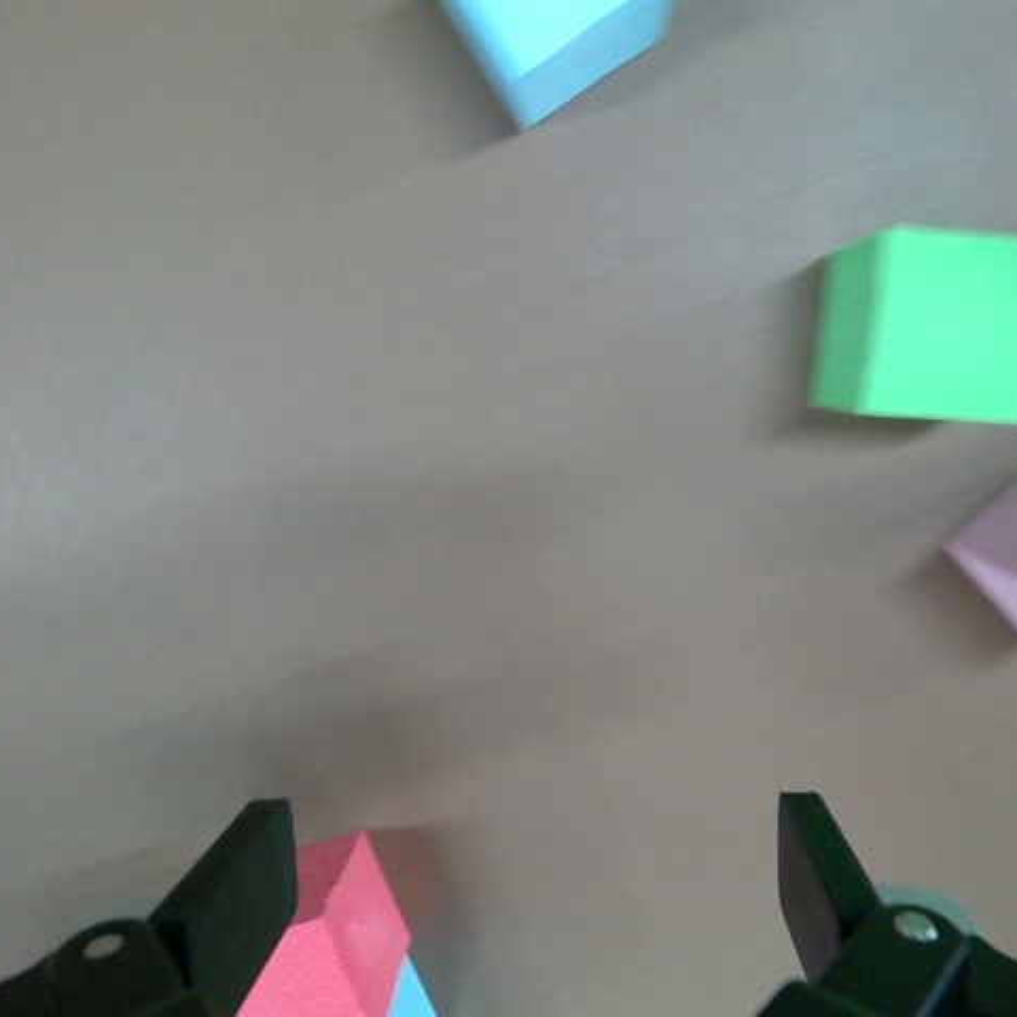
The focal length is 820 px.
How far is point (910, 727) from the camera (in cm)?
36.5
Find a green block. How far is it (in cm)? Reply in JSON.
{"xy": [937, 316], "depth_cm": 27.5}
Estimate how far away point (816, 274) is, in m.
0.328
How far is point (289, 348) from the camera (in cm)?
32.8
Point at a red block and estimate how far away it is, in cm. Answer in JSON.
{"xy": [335, 965], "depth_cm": 31.1}
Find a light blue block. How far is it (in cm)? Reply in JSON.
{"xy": [541, 51], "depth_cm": 25.7}
